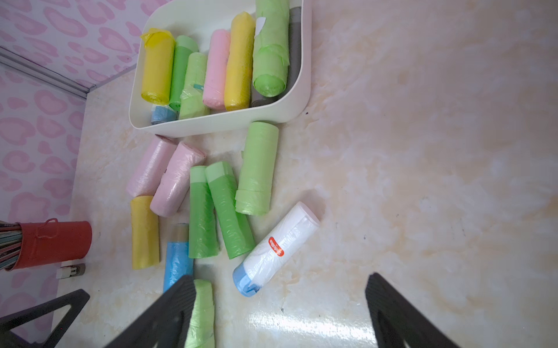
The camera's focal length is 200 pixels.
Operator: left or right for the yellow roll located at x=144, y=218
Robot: left
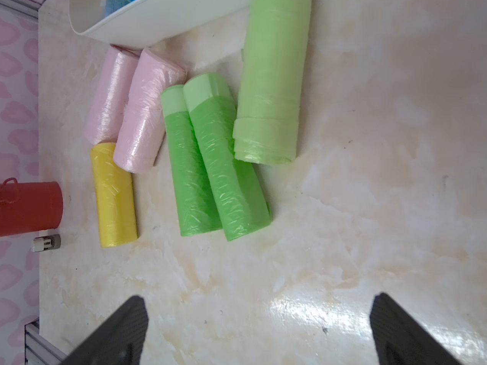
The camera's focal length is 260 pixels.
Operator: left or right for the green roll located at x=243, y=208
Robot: left
